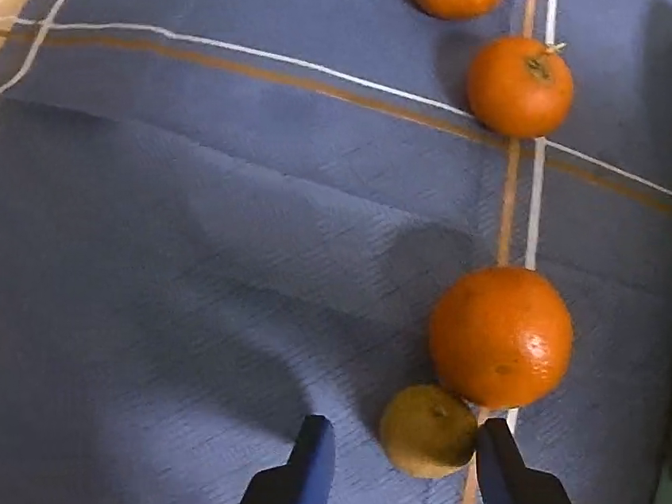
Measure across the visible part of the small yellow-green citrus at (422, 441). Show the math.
Real span ≈ 2.4 cm
Endpoints: (402, 471), (453, 397)
Span in pixels = √((453 − 402)² + (471 − 397)²) = 90 px
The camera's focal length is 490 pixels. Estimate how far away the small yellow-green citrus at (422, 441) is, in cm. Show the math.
Distance from the camera = focal length × real span ÷ span in pixels = 490 × 2.4 ÷ 90 = 13.1 cm
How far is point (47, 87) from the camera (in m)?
0.13
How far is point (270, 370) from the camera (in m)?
0.14
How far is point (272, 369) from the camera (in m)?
0.14
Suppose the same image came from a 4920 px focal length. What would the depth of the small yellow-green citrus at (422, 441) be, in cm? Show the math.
Distance from the camera = focal length × real span ÷ span in pixels = 4920 × 2.4 ÷ 90 = 131.2 cm
